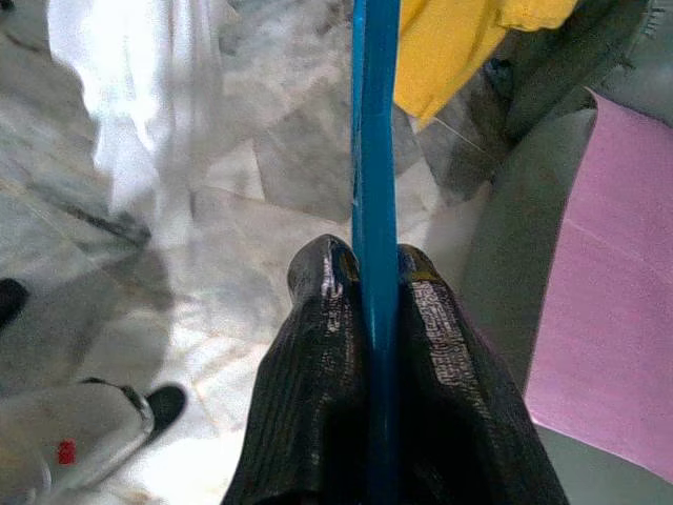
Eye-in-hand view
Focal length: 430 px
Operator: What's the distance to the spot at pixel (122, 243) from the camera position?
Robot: The camera is 79.1cm from the spot at pixel (122, 243).
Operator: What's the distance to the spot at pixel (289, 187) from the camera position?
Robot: The camera is 93.0cm from the spot at pixel (289, 187).
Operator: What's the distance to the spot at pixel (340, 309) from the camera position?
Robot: The camera is 6.7cm from the spot at pixel (340, 309).
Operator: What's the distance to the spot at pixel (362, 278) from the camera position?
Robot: The camera is 7.3cm from the spot at pixel (362, 278).
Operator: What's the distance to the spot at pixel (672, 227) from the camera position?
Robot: The camera is 62.6cm from the spot at pixel (672, 227).
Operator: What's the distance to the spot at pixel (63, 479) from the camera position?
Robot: The camera is 28.9cm from the spot at pixel (63, 479).
